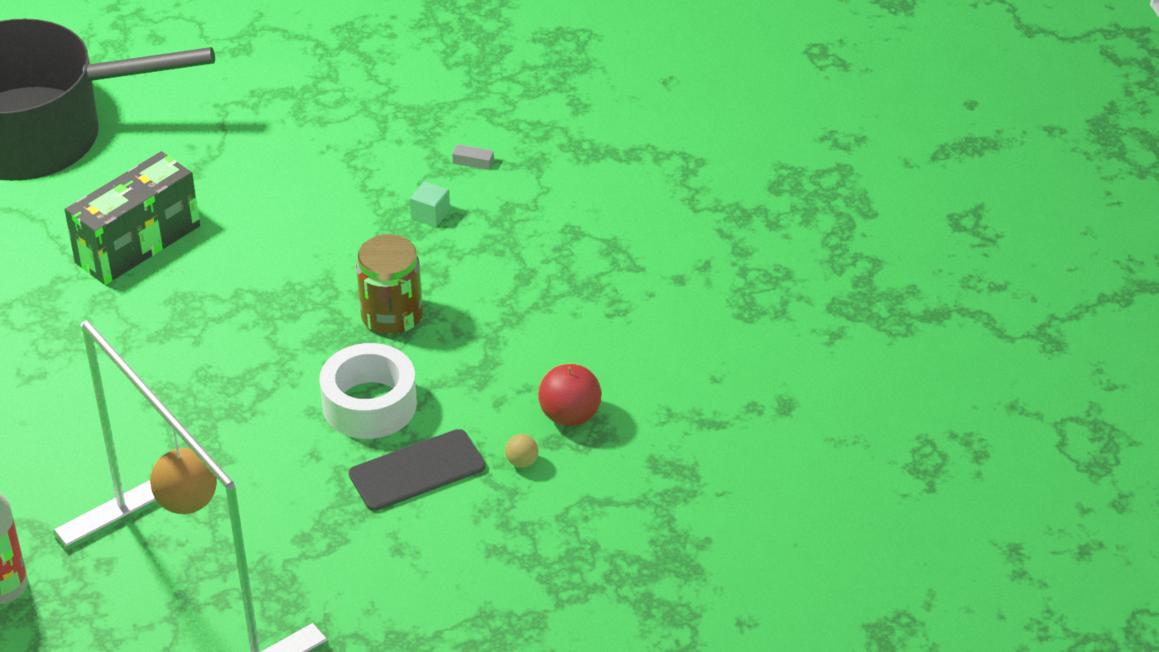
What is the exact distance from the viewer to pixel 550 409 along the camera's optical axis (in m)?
2.97

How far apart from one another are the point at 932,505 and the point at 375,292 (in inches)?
27.84

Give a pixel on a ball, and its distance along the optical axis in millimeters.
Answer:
(521,451), 2931 millimeters

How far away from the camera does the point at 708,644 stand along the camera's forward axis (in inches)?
108.95

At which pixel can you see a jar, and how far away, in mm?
(389, 284), 3058 mm

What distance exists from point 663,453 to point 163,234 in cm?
71.8

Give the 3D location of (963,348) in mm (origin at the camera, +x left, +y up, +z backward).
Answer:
(-463, -27, -3093)

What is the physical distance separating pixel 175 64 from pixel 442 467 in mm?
712

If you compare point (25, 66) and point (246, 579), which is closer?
point (246, 579)

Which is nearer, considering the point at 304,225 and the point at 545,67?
the point at 304,225

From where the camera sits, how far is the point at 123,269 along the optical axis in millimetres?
3198

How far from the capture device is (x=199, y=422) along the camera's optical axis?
301.5 cm

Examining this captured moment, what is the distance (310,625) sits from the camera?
2.77 m

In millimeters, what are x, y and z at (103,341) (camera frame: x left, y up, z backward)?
(498, -16, -2685)

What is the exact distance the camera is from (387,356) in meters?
3.02

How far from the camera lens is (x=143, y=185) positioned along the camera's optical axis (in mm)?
3185

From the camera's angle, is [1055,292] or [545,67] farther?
[545,67]

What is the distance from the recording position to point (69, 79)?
11.296ft

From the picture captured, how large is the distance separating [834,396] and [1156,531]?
0.41 metres
